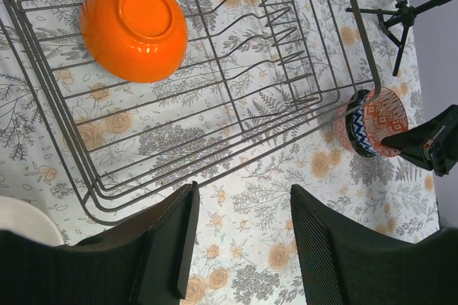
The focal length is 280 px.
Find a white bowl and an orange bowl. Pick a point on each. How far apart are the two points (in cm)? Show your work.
White bowl: at (2, 213), depth ≈ 26.4 cm
Orange bowl: at (133, 21), depth ≈ 27.4 cm
Difference across the image ≈ 22.2 cm
Depth difference = 27.4 - 26.4 = 1.0 cm
Straight-line distance = √(difference across the image² + depth difference²) = √(22.2² + 1.0²) = 22.2 cm
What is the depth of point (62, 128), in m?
0.305
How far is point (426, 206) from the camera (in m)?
0.668
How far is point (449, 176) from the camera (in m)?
0.726
